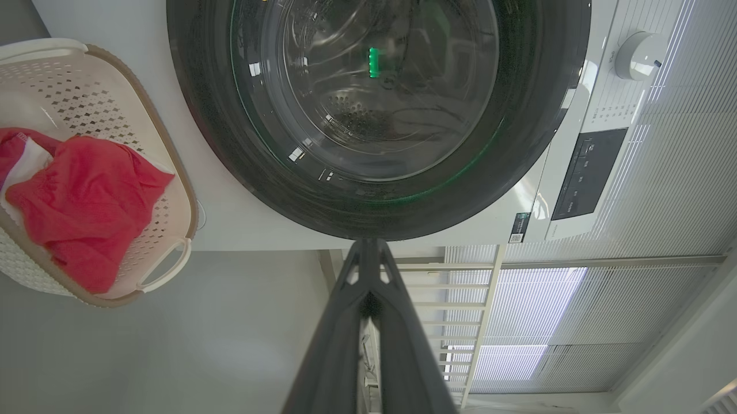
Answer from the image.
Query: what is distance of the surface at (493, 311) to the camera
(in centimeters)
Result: 190 cm
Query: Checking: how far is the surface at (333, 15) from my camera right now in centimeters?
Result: 39 cm
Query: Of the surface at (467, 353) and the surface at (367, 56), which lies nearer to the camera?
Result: the surface at (367, 56)
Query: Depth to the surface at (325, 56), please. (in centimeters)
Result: 42 cm
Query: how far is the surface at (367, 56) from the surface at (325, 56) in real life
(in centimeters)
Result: 6 cm
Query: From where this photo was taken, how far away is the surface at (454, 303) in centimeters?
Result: 188 cm
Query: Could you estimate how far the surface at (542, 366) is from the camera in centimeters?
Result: 220 cm
